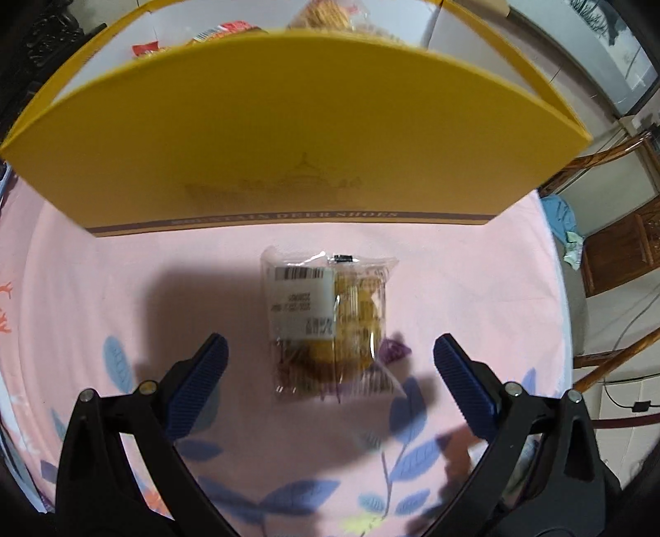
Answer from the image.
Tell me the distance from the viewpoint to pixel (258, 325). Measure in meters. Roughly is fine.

0.14 m.

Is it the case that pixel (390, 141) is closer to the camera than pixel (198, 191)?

Yes.

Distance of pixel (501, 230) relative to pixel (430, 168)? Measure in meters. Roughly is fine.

0.13 m.

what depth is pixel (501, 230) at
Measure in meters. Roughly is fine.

0.18 m.

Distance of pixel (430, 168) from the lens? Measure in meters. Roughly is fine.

0.11 m.

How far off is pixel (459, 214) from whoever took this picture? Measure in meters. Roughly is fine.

0.16 m.

